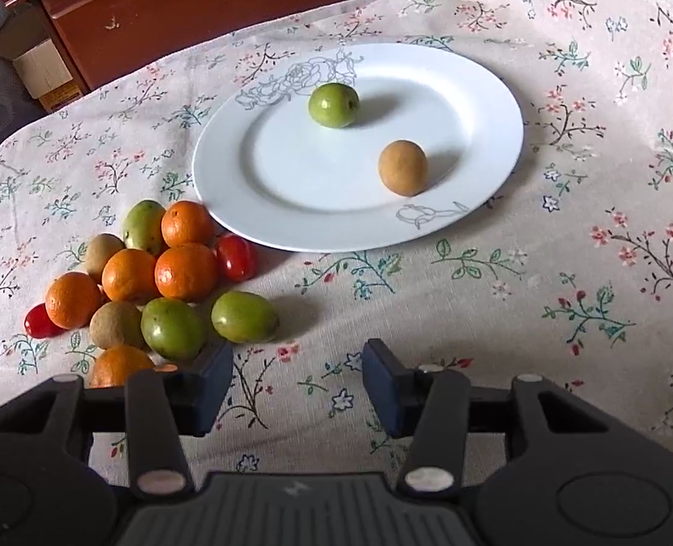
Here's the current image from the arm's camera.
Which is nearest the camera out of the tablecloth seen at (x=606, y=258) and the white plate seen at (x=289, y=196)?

the tablecloth

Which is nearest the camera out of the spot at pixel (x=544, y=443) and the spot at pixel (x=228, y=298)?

the spot at pixel (x=544, y=443)

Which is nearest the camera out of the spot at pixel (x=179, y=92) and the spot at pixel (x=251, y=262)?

the spot at pixel (x=251, y=262)

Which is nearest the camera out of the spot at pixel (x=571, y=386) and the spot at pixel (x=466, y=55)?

the spot at pixel (x=571, y=386)

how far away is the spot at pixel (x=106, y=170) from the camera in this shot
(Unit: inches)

12.5 inches

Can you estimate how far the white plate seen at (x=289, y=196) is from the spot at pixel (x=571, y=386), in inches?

6.8 inches

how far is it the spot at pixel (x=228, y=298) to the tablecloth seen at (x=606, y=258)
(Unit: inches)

6.9 inches

